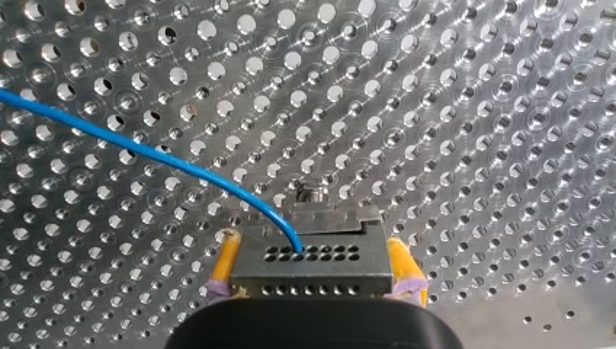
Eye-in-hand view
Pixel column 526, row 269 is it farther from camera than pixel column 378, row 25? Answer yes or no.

Yes.

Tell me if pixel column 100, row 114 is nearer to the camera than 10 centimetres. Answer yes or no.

No.

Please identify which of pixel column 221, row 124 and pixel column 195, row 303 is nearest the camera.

Should be pixel column 221, row 124.

